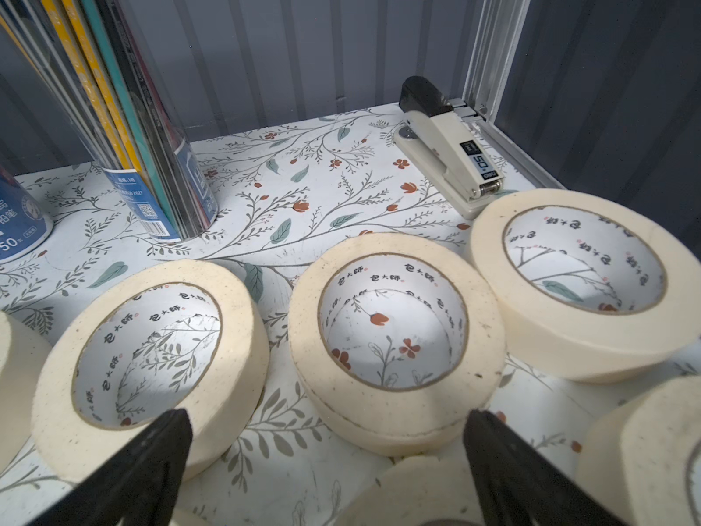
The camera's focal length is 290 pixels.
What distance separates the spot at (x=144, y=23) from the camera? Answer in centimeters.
31.8 centimeters
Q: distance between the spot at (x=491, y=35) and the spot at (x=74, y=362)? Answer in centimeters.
50.6 centimeters
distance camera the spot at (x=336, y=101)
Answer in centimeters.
42.2 centimeters
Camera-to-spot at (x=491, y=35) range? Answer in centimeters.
37.6 centimeters
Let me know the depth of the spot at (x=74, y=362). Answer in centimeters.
15.3 centimeters
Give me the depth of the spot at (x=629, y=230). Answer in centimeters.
19.9 centimeters
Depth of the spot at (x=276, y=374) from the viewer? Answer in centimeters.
18.4 centimeters
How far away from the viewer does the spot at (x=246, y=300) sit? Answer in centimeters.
17.5 centimeters
